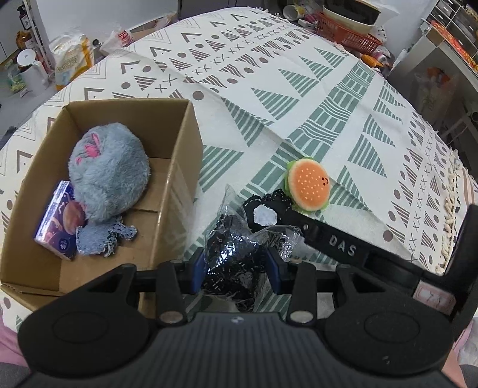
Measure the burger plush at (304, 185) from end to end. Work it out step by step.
True span ≈ 5.2 cm
Opposite edges: (284, 185), (330, 185)
Apparent span = 330 - 284 = 46 px
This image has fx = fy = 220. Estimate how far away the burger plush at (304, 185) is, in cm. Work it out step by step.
Depth = focal length · true span / apparent span = 220 · 5.2 / 46 = 24.9 cm
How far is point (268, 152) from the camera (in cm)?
27.5
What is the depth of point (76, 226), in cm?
19.4
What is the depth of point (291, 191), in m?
0.235
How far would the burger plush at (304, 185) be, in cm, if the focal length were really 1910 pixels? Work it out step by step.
Depth = focal length · true span / apparent span = 1910 · 5.2 / 46 = 215.9 cm
